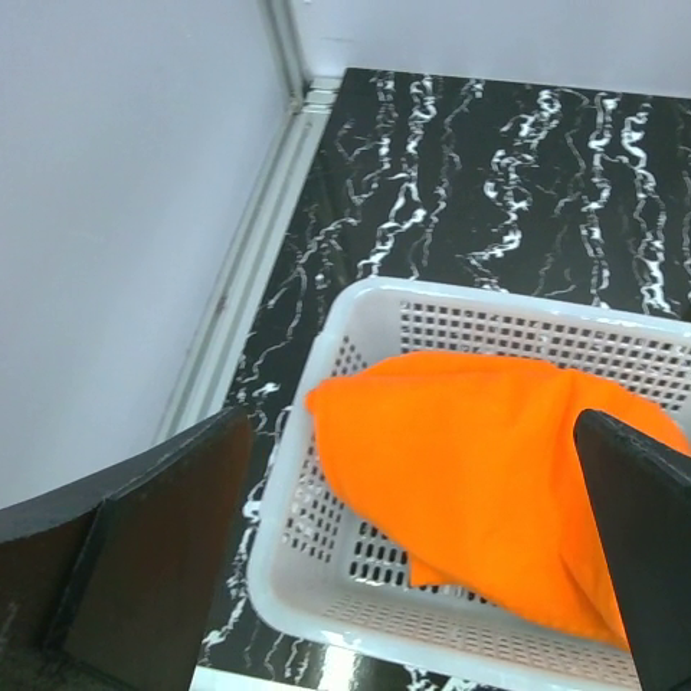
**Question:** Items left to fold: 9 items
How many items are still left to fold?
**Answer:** There are 9 items left to fold.

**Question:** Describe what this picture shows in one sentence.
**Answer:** A bright orange piece of fabric lies in a white plastic basket with holes, on a black surface with white marble-like veins, with dark gripper fingers at the lower edges.

**Question:** Should the TCP slide left or right to align with the point seen at (495, 477)?
**Answer:** Right

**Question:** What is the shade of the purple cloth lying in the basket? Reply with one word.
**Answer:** Orange

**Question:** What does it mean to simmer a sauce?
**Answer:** Cooking it gently just below boiling.

